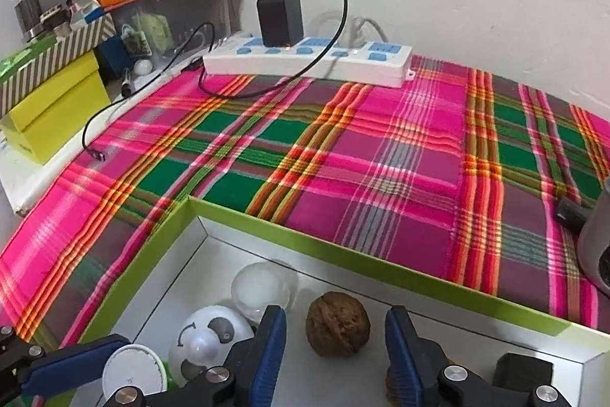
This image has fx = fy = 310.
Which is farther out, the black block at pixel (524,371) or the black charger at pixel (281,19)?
The black charger.
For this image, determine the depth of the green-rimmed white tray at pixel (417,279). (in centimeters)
Roughly 12.6 centimeters.
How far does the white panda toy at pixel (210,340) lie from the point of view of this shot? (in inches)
Roughly 4.8 inches.
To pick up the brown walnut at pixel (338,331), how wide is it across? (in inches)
Roughly 1.1 inches.
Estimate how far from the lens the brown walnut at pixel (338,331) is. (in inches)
Roughly 4.9 inches.
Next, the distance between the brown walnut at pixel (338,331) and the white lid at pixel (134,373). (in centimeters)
Roughly 8.9 centimeters.
